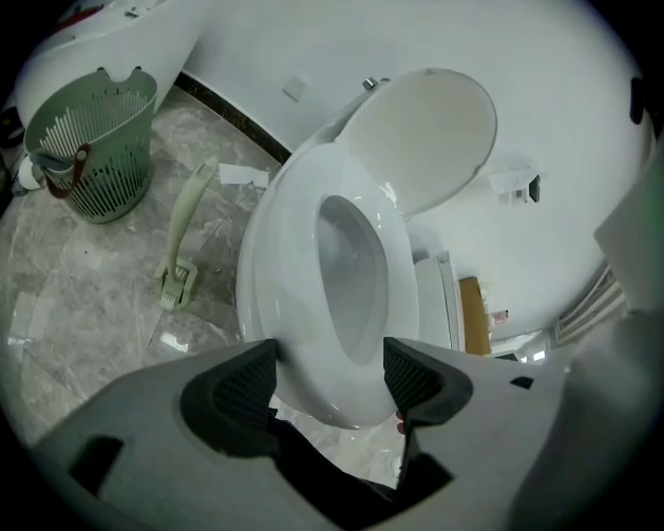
- the surface at (401, 131) distance from viewpoint (millimeters): 301
- greater camera distance (the surface at (461, 162), the surface at (250, 183)): surface at (250, 183)
- the surface at (229, 184) depth value (millimeters): 557
- the surface at (249, 125) depth value (millimeters): 603
- depth of the surface at (442, 310) (millimeters): 740
- the surface at (229, 138) depth value (millimeters): 582
